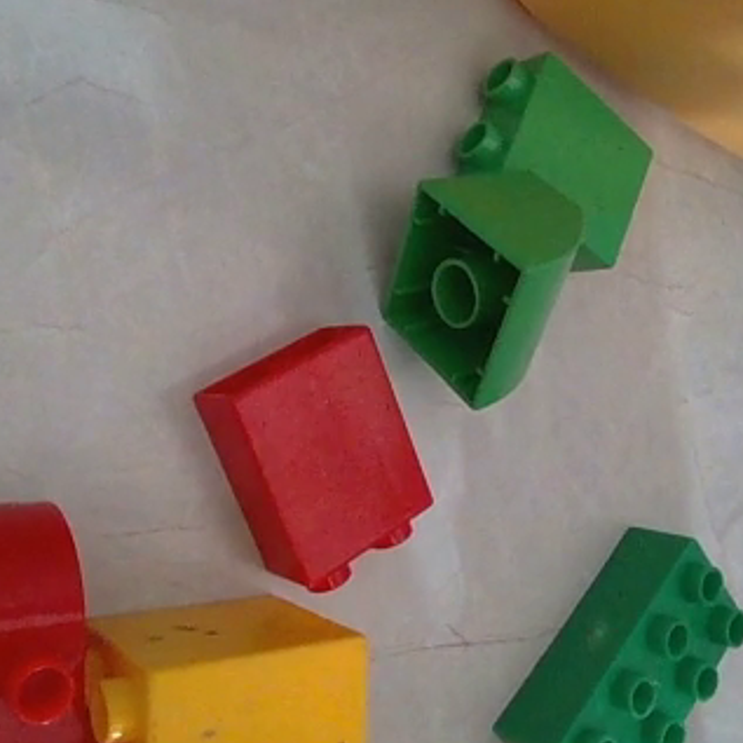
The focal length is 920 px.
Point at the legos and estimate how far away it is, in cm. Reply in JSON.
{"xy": [310, 453], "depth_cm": 16.3}
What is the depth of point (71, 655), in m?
0.135
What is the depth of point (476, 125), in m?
0.193
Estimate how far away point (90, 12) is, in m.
0.155
